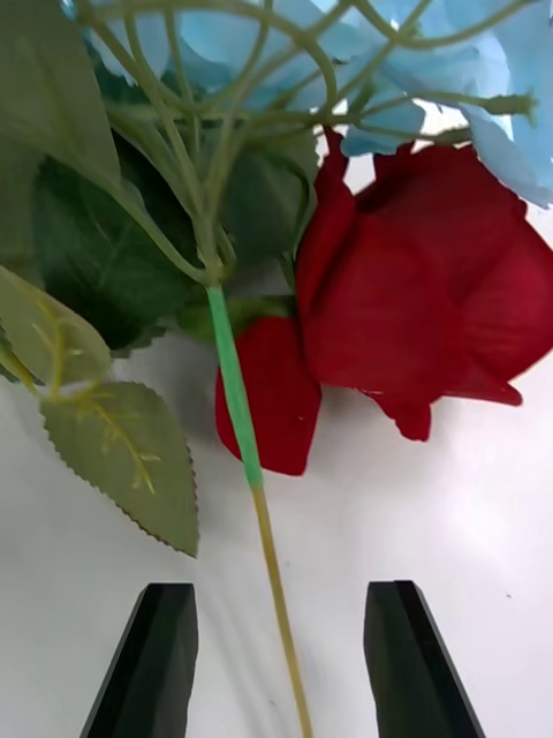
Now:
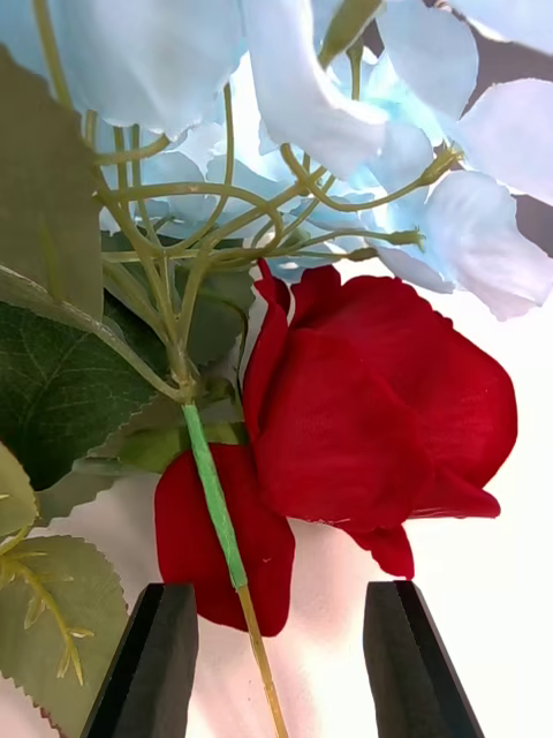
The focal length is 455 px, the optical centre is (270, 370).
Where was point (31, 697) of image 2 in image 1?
[114, 500]
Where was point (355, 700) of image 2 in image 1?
[404, 536]
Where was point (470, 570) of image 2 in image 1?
[520, 432]
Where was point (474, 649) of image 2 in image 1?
[520, 502]
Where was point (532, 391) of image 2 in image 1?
out of view
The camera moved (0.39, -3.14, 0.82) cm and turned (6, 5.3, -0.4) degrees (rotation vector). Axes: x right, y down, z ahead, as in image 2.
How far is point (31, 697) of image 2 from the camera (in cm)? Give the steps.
In image 1: (114, 500)
Lens distortion: small
With the camera's turn undone = (114, 500) rotated by (-6, -5.3, 0.4) degrees = (57, 558)
Shift in y = 558 - 697 = -139 px
Pixels from centre = 558 - 370 = 188 px
Depth = (focal length · move down - pixels from centre · move ahead) / shift = (455 · (-3.14) - 188 · 0.82) / (-139) = (-1428.7 - 154.16) / (-139) = -1582.86 / (-139) = 11.4 cm
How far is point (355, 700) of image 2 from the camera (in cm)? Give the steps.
In image 1: (404, 536)
Lens distortion: small
With the camera's turn undone = (404, 536) rotated by (-6, -5.3, 0.4) degrees = (363, 589)
Shift in y = 589 - 700 = -111 px
Pixels from centre = 589 - 370 = 219 px
Depth = (focal length · move down - pixels from centre · move ahead) / shift = (455 · (-3.14) - 219 · 0.82) / (-111) = (-1428.7 - 179.58) / (-111) = -1608.28 / (-111) = 14.5 cm
